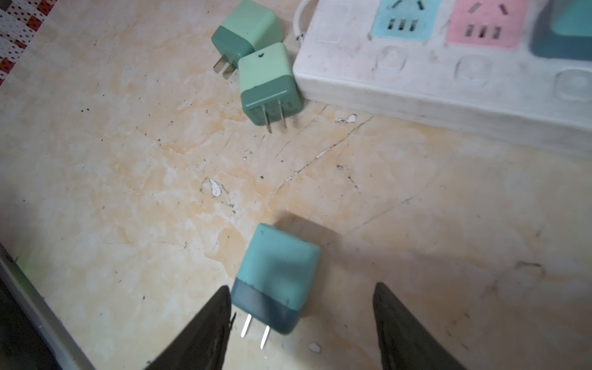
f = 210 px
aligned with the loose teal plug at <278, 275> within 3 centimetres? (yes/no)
Yes

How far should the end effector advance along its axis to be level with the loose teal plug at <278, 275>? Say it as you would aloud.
Two centimetres

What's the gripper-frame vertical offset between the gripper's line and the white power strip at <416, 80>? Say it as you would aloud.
Eight centimetres up

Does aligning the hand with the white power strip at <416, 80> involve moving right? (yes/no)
Yes

